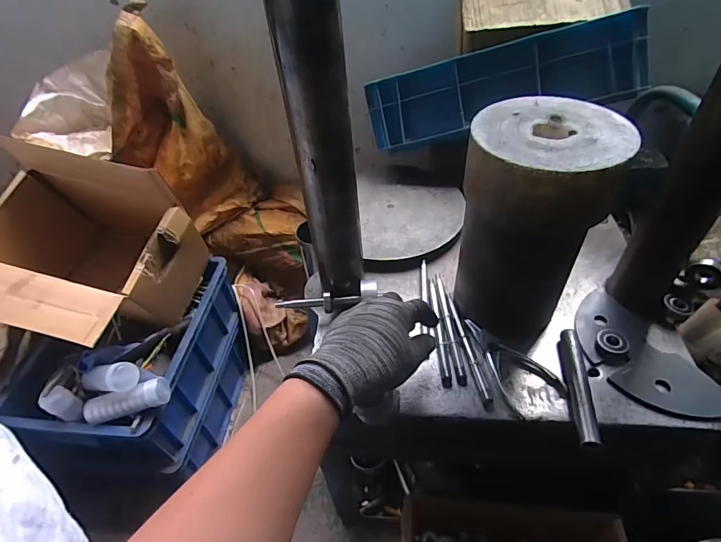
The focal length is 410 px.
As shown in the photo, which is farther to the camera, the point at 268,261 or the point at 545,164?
the point at 268,261

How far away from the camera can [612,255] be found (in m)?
0.616

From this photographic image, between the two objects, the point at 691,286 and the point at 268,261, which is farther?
the point at 268,261

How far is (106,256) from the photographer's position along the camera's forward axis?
91.4 cm

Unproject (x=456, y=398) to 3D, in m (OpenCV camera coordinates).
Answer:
(0.111, 0.148, 0.477)

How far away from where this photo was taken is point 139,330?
35.53 inches

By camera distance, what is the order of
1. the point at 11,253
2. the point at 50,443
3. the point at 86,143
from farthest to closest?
the point at 86,143
the point at 11,253
the point at 50,443

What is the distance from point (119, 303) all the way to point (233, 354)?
13.73 inches

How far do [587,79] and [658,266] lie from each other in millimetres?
325

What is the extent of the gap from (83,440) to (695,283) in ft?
3.103

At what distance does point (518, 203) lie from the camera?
37.3 centimetres

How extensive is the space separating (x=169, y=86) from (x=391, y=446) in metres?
0.860

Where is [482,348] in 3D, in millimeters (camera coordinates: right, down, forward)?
(152, 96, 510)

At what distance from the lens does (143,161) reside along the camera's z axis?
100.1cm

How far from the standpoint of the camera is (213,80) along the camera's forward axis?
3.321 feet

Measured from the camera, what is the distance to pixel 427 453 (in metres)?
0.798

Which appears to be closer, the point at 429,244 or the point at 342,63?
the point at 342,63

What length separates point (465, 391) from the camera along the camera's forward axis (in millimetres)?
481

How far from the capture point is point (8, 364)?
741 mm

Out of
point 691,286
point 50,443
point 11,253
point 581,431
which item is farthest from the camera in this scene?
point 11,253

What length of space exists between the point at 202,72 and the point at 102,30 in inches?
8.61

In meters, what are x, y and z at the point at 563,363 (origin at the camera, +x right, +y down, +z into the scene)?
(0.244, 0.110, 0.491)

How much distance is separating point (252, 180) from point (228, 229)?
5.78 inches
